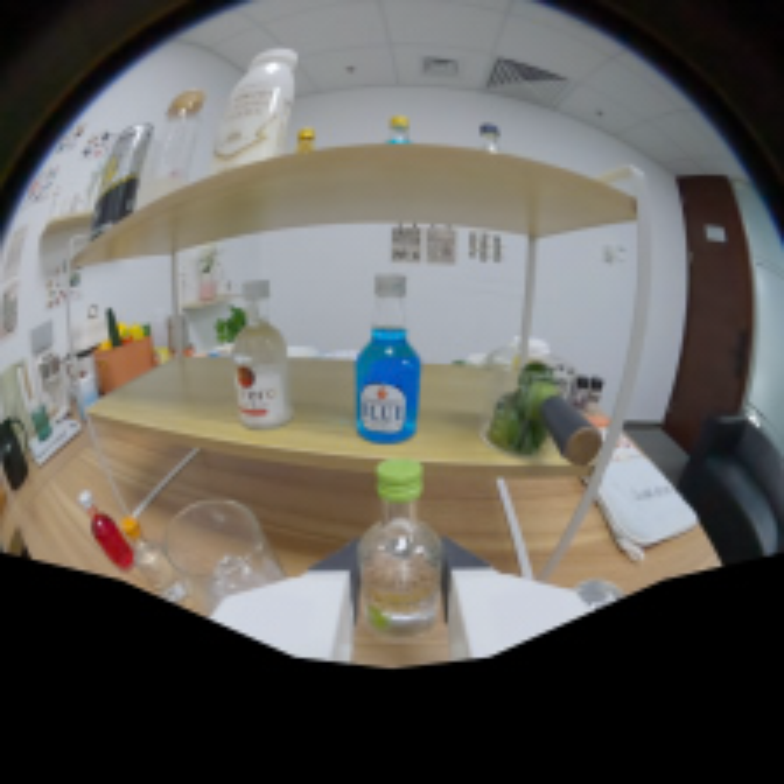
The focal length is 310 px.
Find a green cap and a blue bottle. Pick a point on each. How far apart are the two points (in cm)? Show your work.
Green cap: pixel (397, 481), depth ~ 10.3 cm
Blue bottle: pixel (386, 369), depth ~ 16.9 cm
Offset in the image plane ~ 4.4 cm
Depth offset = 16.9 - 10.3 = 6.6 cm
Straight-line distance = sqrt(offset in the image plane**2 + depth offset**2) = sqrt(4.4**2 + 6.6**2) = 7.9 cm
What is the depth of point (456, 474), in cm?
17.3
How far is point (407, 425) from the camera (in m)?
0.18
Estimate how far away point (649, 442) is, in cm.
183.2
